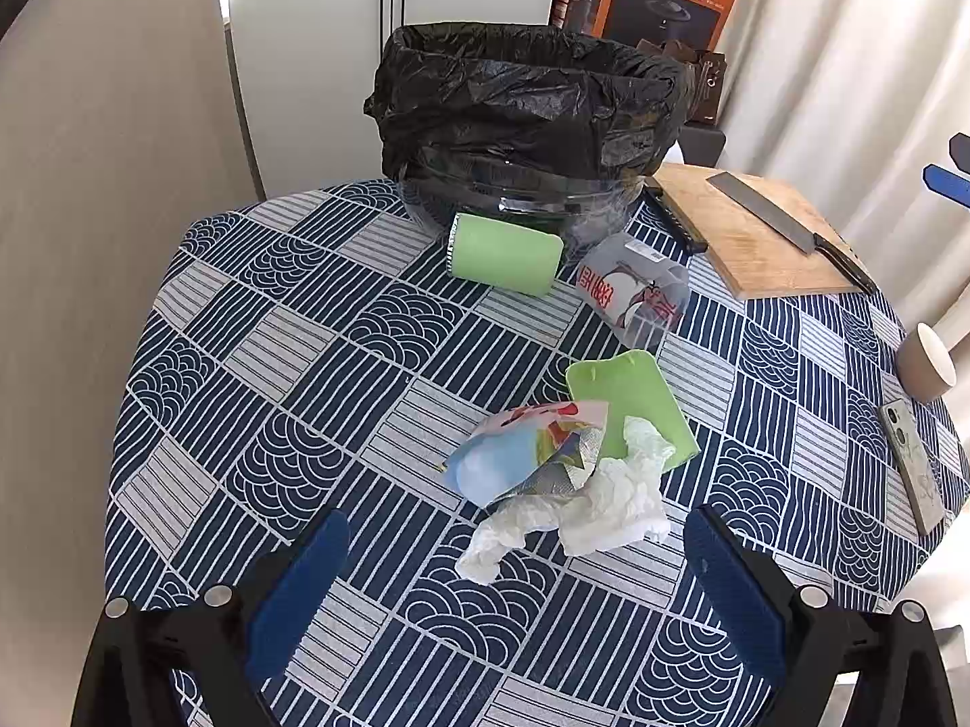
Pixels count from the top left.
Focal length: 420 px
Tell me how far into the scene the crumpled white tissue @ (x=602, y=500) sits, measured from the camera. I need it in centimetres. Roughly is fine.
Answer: 21 cm
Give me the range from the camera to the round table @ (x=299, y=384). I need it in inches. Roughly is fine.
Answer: 11 in
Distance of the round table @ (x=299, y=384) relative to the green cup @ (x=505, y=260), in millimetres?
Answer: 180 mm
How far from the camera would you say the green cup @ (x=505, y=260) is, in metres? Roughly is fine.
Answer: 0.30 m
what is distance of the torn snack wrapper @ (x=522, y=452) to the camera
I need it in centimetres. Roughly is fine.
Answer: 20 cm
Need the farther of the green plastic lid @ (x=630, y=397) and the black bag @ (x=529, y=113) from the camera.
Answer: the green plastic lid
